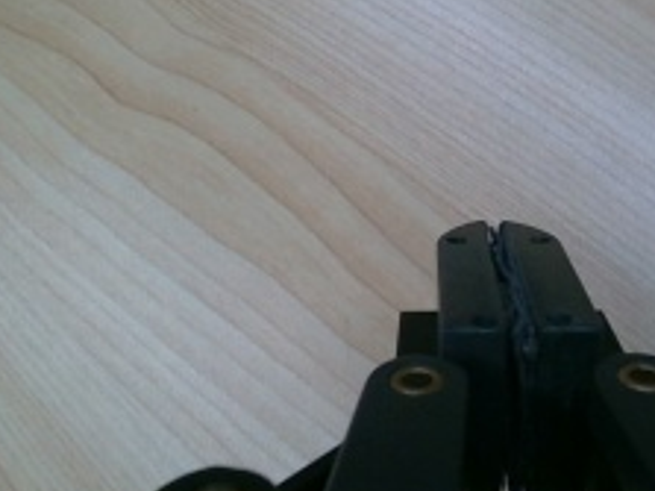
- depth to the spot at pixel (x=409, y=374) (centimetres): 7
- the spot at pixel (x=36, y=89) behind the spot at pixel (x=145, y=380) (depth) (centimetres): 3
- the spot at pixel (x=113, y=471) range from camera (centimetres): 17
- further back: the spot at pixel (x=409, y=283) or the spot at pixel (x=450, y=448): spot at pixel (x=409, y=283)
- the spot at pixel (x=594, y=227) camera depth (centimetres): 15
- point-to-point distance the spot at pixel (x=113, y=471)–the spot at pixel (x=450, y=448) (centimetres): 13
